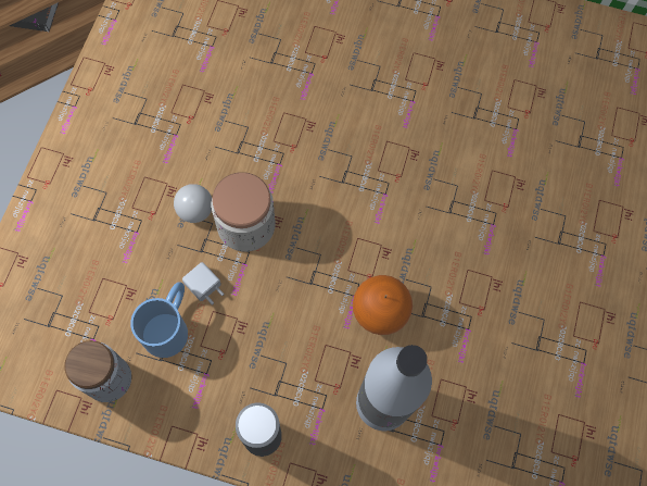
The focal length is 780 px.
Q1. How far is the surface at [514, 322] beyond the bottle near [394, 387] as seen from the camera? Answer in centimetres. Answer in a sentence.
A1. That's about 26.4 centimeters.

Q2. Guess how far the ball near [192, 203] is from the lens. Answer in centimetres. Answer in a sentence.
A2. It's about 111.5 centimeters away.

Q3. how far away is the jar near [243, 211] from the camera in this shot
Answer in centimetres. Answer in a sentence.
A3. The jar near [243, 211] sits about 105.9 centimeters away.

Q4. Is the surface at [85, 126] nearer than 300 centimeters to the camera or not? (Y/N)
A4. Y

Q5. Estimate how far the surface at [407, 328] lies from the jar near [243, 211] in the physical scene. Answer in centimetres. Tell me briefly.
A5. Just about 28.8 centimeters.

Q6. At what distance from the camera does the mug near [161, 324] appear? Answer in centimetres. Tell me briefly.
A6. Maybe 110.5 centimeters.

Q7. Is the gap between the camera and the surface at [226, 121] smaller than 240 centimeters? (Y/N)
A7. Y

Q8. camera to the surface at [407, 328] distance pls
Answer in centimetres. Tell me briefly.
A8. Approximately 111.6 centimeters.

